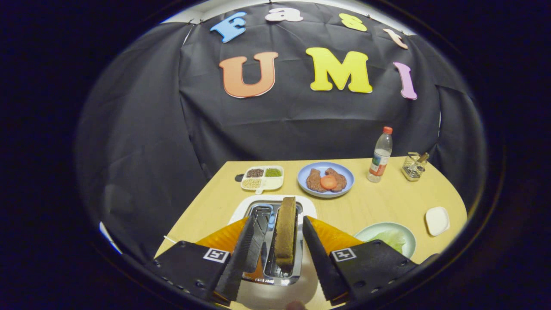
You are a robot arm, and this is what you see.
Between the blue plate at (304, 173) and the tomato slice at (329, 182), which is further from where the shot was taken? the blue plate
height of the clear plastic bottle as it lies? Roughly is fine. 236 millimeters
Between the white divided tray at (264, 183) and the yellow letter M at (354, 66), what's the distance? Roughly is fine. 824 millimeters
